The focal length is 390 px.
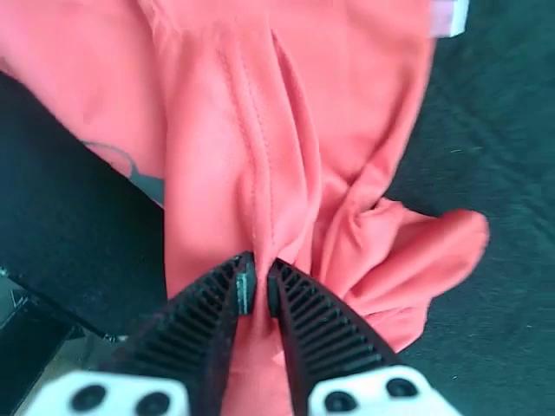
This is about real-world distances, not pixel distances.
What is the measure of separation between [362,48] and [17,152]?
0.197m

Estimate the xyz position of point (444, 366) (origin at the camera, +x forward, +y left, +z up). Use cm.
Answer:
(27.6, -12.0, -11.4)

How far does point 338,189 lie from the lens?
7.72 inches

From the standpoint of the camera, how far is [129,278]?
265mm

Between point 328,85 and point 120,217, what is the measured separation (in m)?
0.149

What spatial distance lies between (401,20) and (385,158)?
0.062m

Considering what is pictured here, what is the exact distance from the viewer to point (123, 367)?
8.2 centimetres

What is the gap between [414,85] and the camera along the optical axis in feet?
0.604

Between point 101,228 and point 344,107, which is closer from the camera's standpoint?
point 344,107

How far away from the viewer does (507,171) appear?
0.217 metres

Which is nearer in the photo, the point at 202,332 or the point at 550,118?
the point at 202,332

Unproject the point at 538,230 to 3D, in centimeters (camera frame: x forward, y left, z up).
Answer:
(23.2, -15.5, -1.7)

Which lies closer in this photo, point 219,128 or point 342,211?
point 219,128

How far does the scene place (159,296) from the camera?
27.1 cm

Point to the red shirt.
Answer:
[260, 130]

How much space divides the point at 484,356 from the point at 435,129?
0.169 meters

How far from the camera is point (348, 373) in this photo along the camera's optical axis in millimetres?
84

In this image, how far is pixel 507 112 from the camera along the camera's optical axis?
0.668 ft
